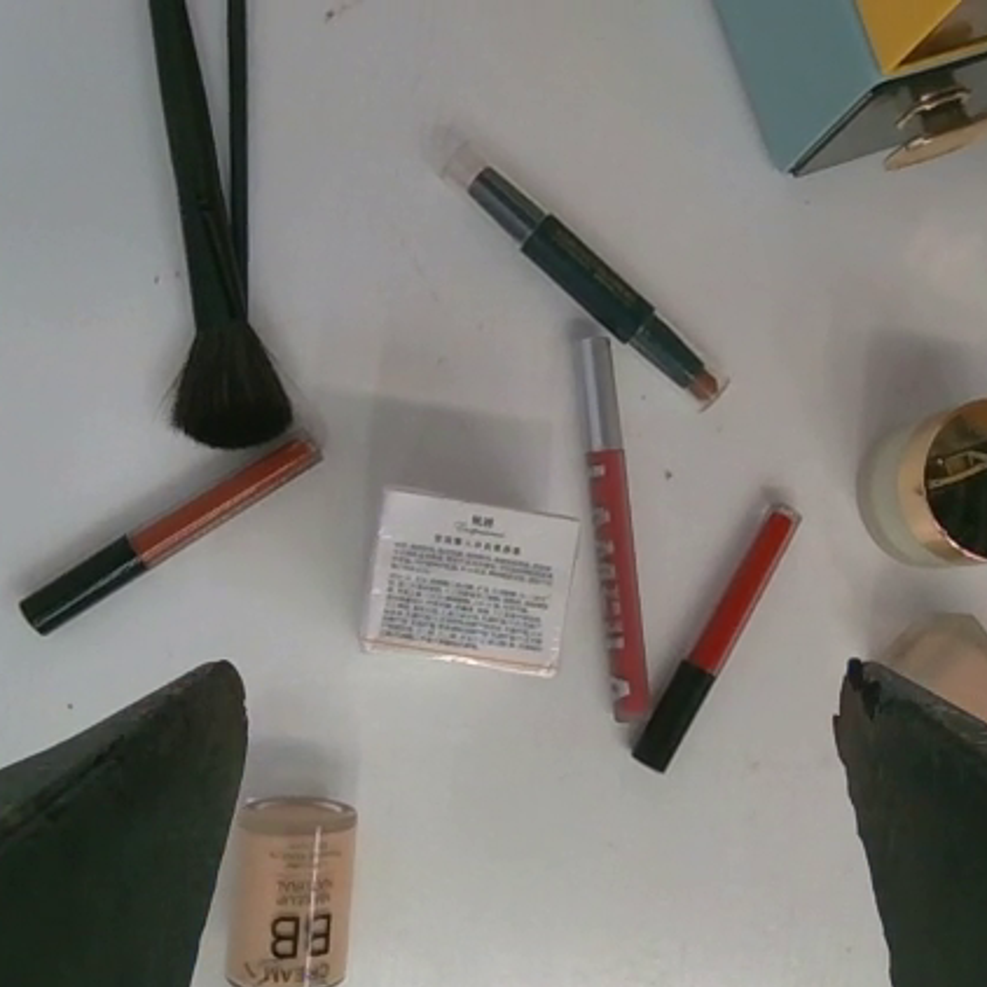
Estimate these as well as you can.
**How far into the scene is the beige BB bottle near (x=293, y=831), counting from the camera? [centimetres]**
Roughly 30.1 cm

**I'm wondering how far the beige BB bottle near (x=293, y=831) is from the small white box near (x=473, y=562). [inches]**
Roughly 3.9 in

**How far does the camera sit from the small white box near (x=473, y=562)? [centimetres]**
Roughly 29.0 cm

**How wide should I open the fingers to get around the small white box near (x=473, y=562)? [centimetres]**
Roughly 5.7 cm

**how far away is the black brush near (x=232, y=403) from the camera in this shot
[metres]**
Roughly 0.316 m

